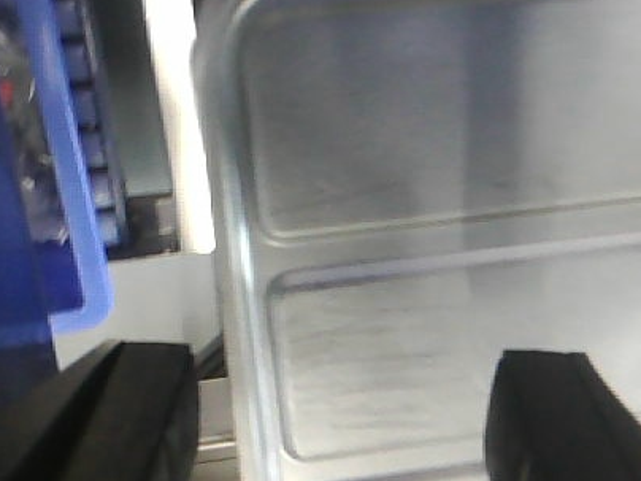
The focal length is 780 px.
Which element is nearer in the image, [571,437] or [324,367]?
[571,437]

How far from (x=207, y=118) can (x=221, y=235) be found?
22mm

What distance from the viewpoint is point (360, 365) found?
0.16m

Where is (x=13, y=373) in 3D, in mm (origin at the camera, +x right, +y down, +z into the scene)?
(-56, 24, 144)

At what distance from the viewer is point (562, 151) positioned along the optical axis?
0.15m

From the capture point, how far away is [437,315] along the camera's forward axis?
0.16 meters

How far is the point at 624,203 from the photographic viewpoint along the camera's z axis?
0.15 m

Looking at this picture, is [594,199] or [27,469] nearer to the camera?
[27,469]

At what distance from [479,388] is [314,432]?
0.115 ft

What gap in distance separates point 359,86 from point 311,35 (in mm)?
12

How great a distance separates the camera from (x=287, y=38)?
13.3 centimetres

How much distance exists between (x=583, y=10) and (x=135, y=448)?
104 mm

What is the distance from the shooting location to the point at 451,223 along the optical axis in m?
0.15

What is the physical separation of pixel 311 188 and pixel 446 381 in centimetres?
5.1

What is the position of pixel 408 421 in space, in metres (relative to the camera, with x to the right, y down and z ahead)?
(0.018, 0.037, 0.163)

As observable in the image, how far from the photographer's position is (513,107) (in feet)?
0.47

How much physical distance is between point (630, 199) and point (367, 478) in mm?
78

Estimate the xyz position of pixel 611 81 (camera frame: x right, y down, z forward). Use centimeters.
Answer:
(5.3, -2.9, 14.3)

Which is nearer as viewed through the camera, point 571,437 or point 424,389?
point 571,437

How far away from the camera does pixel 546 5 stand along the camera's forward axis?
0.449ft

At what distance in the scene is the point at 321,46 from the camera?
13.4 centimetres
